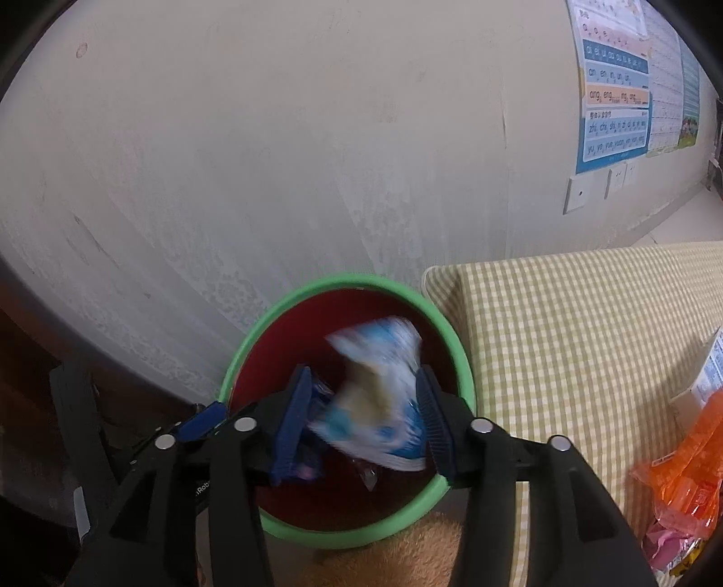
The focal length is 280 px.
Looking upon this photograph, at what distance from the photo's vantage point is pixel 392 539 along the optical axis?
0.455 feet

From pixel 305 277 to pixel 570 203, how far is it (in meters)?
0.552

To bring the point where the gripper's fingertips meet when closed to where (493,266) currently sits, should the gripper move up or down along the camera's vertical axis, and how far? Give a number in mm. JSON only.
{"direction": "up", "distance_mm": 76}

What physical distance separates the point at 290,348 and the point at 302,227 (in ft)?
0.514

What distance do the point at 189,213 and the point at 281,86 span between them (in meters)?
0.186

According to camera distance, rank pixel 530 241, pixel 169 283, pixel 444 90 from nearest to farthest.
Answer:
pixel 444 90
pixel 169 283
pixel 530 241

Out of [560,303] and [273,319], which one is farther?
[273,319]

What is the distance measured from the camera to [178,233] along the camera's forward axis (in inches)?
11.62

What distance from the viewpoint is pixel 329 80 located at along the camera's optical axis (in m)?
0.217

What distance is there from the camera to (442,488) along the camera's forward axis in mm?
144

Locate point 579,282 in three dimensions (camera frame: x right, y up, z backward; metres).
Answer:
(0.216, 0.022, -0.215)

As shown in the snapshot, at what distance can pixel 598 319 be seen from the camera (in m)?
0.189

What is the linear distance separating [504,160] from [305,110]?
29.2 centimetres

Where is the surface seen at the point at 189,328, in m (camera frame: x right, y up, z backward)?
(-0.304, -0.041, -0.420)

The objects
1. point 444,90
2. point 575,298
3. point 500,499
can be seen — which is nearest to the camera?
point 500,499

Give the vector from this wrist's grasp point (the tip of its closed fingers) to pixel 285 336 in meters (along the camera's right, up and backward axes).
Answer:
(-0.087, 0.001, -0.174)

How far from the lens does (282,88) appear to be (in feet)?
0.696

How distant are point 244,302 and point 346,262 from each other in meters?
0.175

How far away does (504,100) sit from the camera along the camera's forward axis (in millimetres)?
263

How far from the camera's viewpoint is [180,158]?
22.9 cm

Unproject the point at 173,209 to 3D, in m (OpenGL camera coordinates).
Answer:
(-0.232, 0.117, -0.270)

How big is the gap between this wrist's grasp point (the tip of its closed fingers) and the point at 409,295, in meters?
0.122

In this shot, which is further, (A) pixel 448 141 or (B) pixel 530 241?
(B) pixel 530 241

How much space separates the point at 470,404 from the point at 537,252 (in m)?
0.504

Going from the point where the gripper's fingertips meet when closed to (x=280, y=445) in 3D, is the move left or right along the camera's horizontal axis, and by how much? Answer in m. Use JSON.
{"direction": "left", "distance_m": 0.025}

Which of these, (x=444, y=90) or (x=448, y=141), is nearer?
(x=444, y=90)

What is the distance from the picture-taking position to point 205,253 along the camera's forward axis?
331 mm
